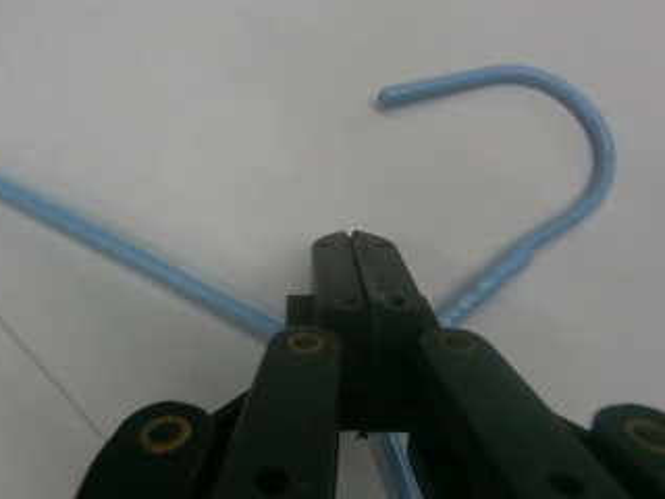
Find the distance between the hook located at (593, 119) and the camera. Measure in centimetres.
about 12.7 cm
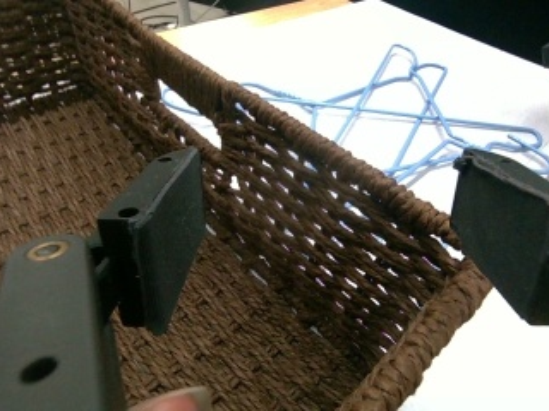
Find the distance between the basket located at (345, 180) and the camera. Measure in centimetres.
about 15.0 cm
